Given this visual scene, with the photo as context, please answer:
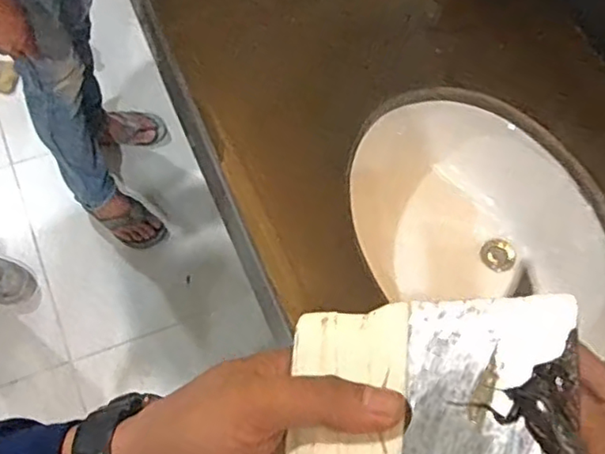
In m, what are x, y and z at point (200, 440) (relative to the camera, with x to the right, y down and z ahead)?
(-0.041, 0.085, 0.235)

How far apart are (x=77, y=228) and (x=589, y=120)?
1.215 meters

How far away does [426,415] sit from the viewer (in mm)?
234

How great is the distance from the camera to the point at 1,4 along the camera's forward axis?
3.059ft

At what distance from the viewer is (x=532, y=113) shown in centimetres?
97.8

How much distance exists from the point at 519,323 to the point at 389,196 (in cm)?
77.3

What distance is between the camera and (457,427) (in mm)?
228

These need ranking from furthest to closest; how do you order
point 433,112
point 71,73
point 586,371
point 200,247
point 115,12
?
point 115,12 > point 200,247 > point 71,73 > point 433,112 > point 586,371

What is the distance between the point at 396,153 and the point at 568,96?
0.859 feet

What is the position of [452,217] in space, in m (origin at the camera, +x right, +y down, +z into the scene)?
(0.240, -0.011, 1.037)

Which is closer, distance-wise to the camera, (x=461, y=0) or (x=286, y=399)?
(x=286, y=399)

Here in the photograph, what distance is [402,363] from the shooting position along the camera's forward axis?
247 mm

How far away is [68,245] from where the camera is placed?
5.197ft

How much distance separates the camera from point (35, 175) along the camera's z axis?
1655mm

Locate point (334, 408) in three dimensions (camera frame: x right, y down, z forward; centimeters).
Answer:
(1.1, 6.9, 23.0)

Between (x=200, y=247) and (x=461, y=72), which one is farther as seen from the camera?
(x=200, y=247)

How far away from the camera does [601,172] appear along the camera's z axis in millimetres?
940

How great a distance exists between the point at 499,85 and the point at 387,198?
0.773ft

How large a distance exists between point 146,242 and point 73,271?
0.685 ft

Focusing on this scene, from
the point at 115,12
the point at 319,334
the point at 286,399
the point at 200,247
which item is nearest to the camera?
the point at 286,399

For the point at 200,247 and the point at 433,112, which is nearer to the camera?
the point at 433,112

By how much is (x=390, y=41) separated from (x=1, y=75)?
1324mm

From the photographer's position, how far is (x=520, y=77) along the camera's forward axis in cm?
99.8
